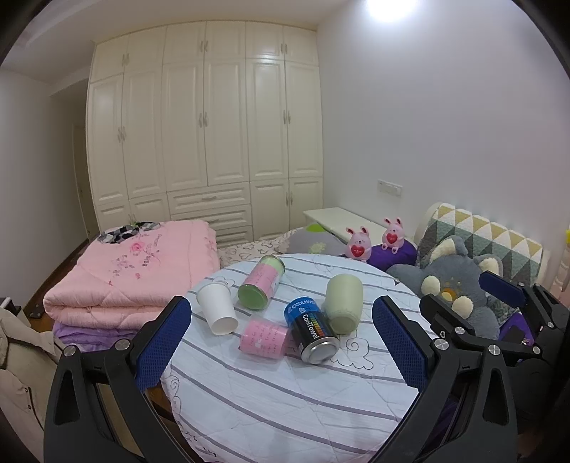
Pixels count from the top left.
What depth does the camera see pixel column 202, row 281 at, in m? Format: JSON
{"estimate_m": 0.5}
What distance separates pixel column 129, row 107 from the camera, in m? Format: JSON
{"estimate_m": 1.4}
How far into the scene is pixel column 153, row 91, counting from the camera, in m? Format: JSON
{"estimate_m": 1.4}
